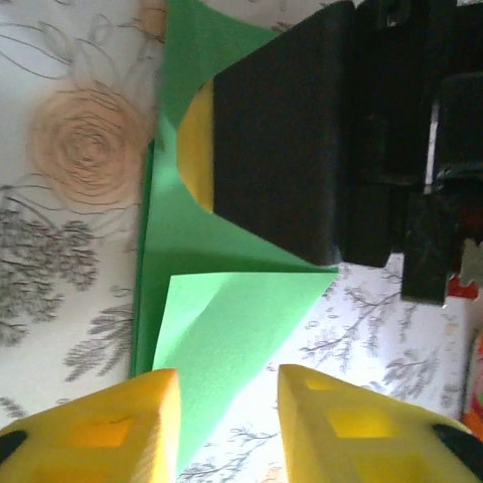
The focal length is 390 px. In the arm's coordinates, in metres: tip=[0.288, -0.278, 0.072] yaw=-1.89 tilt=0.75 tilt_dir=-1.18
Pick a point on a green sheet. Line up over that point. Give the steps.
Green sheet: at (225, 322)
Going straight down, the gripper lands at: (138, 340)
Offset right in the picture ~ 0.038 m
Offset up in the picture ~ 0.002 m
Picture right, in the arm's axes = (cos(yaw), sin(yaw)) = (cos(-1.89), sin(-1.89)) = (-0.314, -0.949)
Picture up, in the arm's axes = (-sin(yaw), cos(yaw)) = (0.949, -0.314)
Move = offset right * picture right + offset up * picture up = 0.038 * (-0.314, -0.949) + 0.002 * (0.949, -0.314) = (-0.010, -0.037) m
Target = tip + move = (0.288, -0.278) + (-0.010, -0.037) = (0.278, -0.315) m
Distance to move = sqrt((-0.010)**2 + (-0.037)**2) = 0.038 m
Lined up before moving (within 0.02 m)? 0.038 >= 0.02, so no
